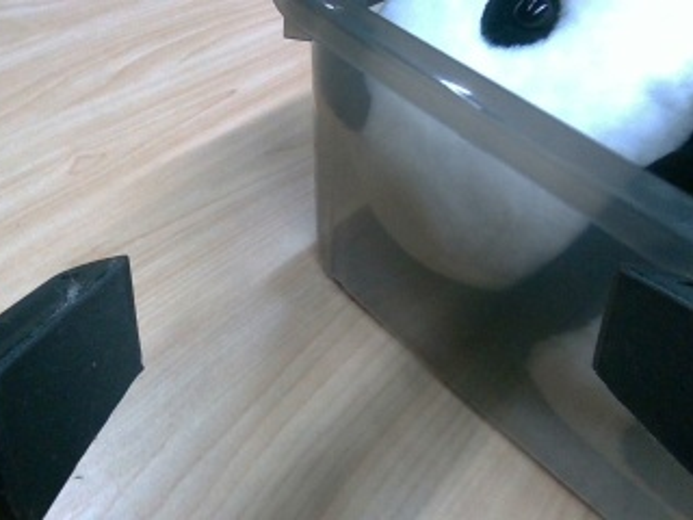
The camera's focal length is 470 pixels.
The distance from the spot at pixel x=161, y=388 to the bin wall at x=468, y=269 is 124 mm.
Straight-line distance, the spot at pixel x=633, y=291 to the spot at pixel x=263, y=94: 260 mm.
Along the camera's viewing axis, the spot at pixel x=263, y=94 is 294 mm out.
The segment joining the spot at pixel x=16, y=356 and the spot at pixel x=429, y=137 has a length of 97 mm.
